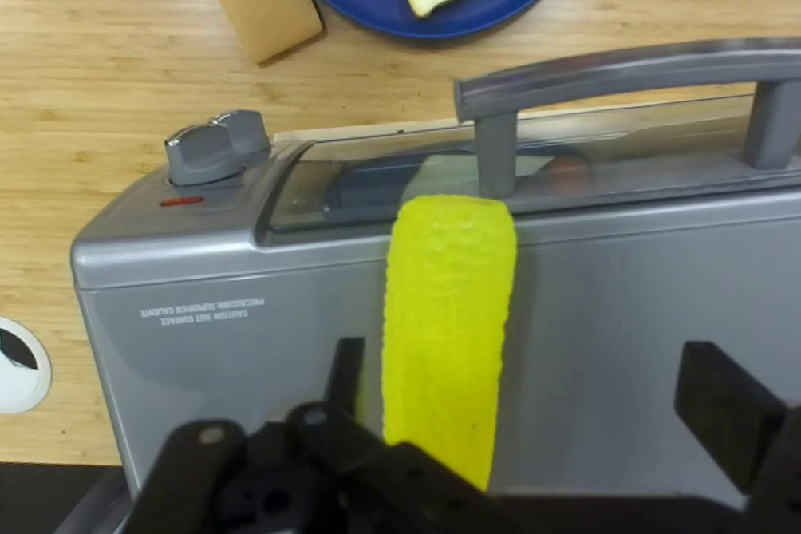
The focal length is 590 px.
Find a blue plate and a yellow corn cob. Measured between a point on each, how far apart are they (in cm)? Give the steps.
Blue plate: at (459, 25), depth ≈ 41.6 cm
Yellow corn cob: at (451, 258), depth ≈ 19.4 cm
Offset across the image ≈ 17.9 cm
Depth offset = 41.6 - 19.4 = 22.2 cm
Straight-line distance = √(offset across the image² + depth offset²) = √(17.9² + 22.2²) = 28.5 cm
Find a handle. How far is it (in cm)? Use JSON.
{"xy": [781, 62], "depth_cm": 19.3}
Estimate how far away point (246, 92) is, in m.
0.448
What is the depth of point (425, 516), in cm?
8.2
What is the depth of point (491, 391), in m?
0.213
